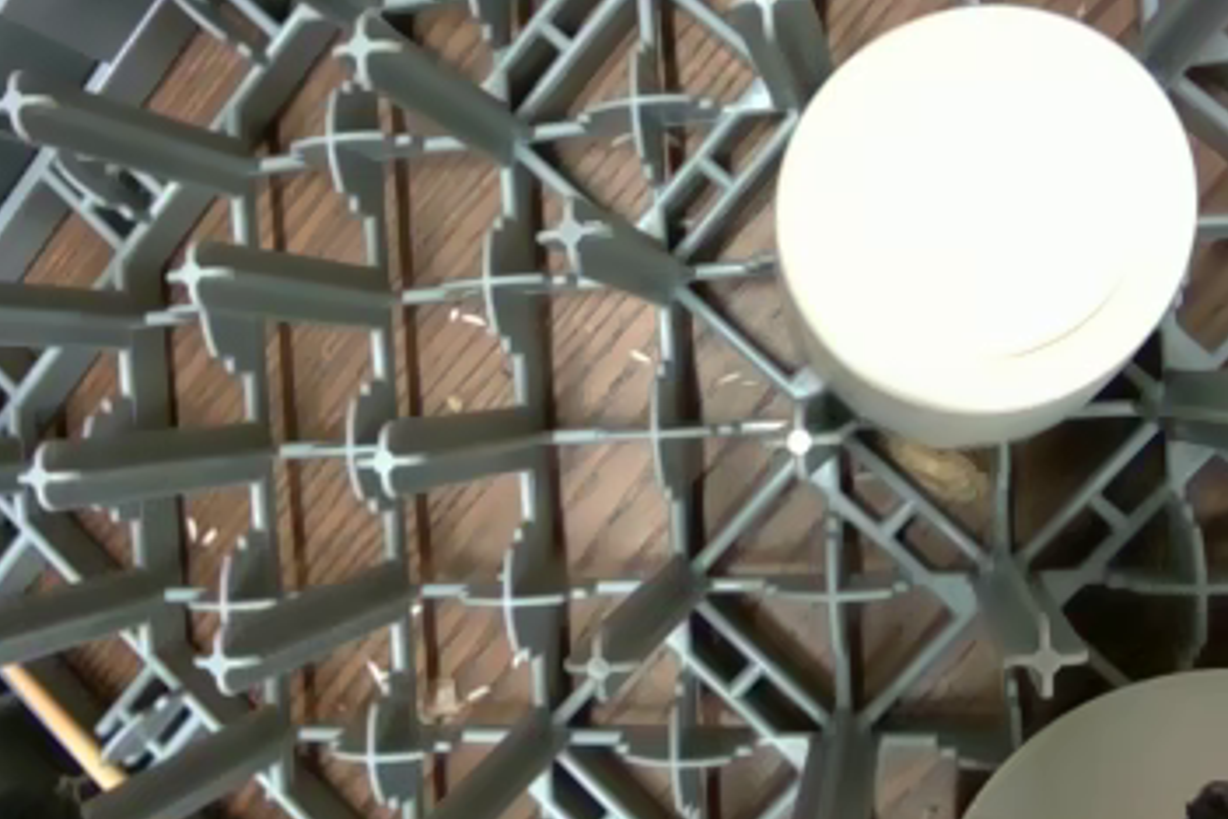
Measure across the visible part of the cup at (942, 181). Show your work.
Physical span ~ 5.7 cm
Opposite edges: (836, 75), (1125, 364)
Apparent span = sqrt((1125 - 836)**2 + (364 - 75)**2) = 409 px
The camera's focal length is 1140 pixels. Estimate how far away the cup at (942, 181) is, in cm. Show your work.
Distance from the camera = focal length * physical span / apparent span = 1140 * 5.7 / 409 = 15.9 cm
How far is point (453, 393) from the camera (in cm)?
29.7
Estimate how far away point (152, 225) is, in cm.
30.4
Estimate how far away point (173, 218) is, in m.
0.306
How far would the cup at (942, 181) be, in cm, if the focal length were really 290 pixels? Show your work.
Distance from the camera = focal length * physical span / apparent span = 290 * 5.7 / 409 = 4.0 cm
